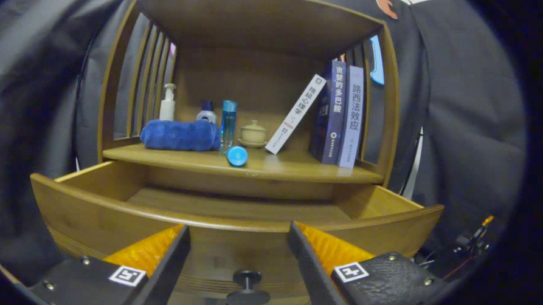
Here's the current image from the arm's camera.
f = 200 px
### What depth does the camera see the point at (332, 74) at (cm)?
40.6 cm

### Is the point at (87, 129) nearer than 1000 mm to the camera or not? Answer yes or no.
yes

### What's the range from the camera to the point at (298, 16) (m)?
0.349 m

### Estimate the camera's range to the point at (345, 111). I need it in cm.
40.7 cm

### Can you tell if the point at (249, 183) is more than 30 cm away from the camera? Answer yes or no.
yes

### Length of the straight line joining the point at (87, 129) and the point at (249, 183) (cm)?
61.4 cm

